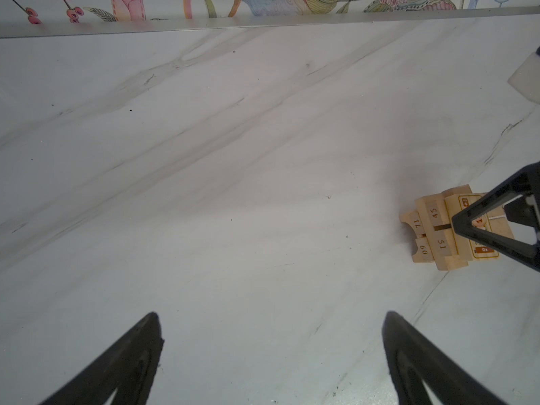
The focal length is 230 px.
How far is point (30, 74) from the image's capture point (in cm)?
31.1

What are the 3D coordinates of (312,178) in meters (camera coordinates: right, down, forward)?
(0.057, -0.031, 0.307)

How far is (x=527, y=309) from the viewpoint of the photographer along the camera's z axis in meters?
0.29

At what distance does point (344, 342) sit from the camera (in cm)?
26.2

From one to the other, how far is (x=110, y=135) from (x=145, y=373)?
302mm

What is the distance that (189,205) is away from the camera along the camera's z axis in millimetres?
285

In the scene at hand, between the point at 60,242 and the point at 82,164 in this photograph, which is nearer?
the point at 60,242

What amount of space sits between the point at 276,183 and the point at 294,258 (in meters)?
0.09

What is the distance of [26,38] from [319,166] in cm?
45.4

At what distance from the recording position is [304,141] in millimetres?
320

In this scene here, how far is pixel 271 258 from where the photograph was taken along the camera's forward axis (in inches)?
10.93

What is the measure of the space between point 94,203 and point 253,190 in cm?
19.1

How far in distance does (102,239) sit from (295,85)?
1.053ft

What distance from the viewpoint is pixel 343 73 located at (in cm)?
35.5

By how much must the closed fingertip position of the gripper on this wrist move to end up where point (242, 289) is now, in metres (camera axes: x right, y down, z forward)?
(-0.032, 0.045, 0.171)

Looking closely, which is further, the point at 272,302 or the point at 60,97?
the point at 60,97

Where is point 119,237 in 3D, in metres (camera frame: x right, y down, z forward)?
(-0.176, 0.038, 0.269)

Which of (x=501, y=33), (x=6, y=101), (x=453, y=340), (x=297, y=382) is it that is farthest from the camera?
(x=501, y=33)

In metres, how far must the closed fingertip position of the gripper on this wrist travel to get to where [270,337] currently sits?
0.19

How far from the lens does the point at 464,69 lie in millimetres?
379

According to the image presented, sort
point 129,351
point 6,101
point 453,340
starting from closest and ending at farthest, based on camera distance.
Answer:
1. point 129,351
2. point 453,340
3. point 6,101

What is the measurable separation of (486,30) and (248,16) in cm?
44.1

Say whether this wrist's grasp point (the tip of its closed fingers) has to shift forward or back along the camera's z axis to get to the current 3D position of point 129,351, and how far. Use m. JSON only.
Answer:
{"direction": "back", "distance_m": 0.019}

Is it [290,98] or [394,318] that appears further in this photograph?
[290,98]

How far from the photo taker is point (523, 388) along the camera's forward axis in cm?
26.5

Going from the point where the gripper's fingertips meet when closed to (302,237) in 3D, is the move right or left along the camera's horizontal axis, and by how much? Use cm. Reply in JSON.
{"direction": "right", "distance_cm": 4.0}

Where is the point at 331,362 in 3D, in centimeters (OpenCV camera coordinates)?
(6.9, 16.6, 25.6)
